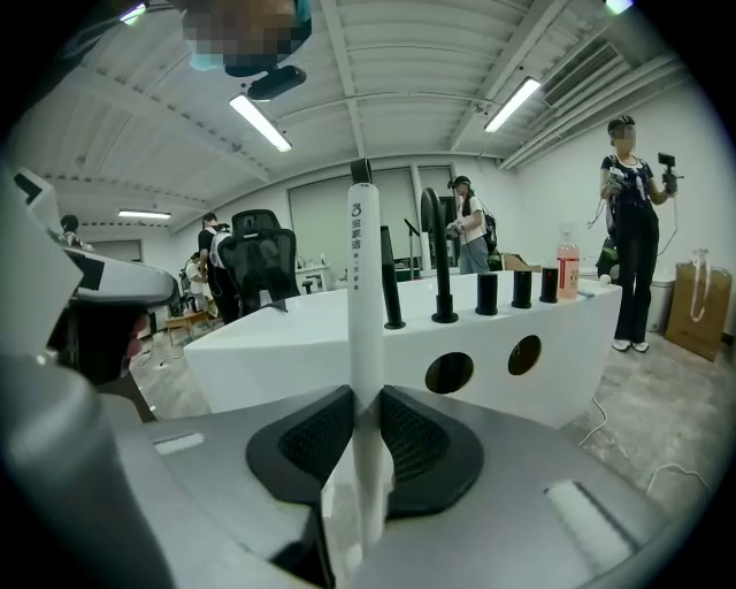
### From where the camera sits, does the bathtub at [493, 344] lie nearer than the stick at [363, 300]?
no

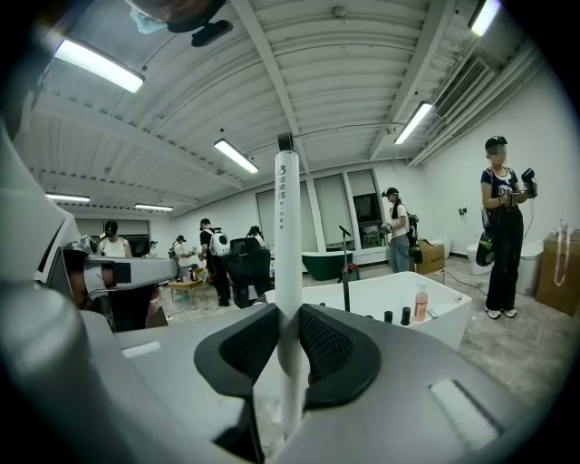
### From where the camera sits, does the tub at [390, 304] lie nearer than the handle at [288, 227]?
no

